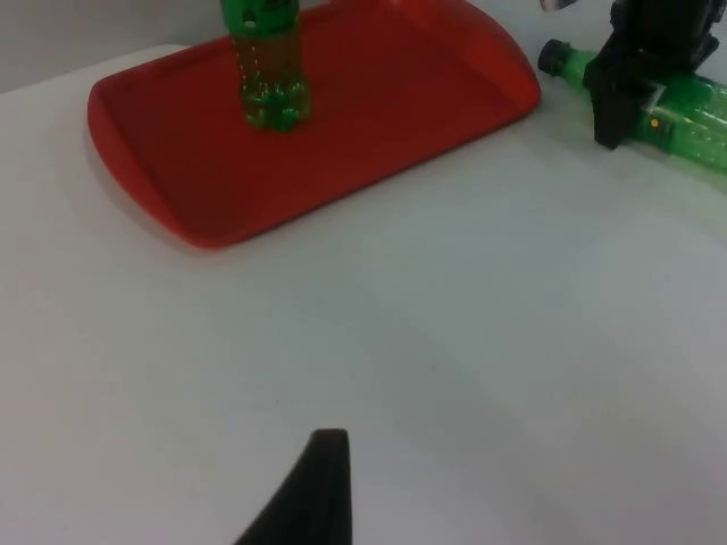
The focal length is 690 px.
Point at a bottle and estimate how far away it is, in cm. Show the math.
Location: (264, 27)
Edges: (238, 67), (301, 59)
Size in the image = sqrt((301 - 238)^2 + (67 - 59)^2) = 64 px
True size: about 5.2 cm
Distance = focal length * true size / size in the image = 690 * 5.2 / 64 = 56.1 cm
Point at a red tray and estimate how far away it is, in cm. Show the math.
Location: (415, 78)
Edges: (116, 179), (512, 41)
Size in the image = sqrt((512 - 116)^2 + (179 - 41)^2) = 419 px
True size: about 37.6 cm
Distance = focal length * true size / size in the image = 690 * 37.6 / 419 = 61.9 cm
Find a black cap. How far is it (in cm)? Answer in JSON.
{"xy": [553, 56], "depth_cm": 64.9}
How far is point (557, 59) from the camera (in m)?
0.647
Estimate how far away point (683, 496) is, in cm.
40.2
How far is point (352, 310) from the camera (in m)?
0.490
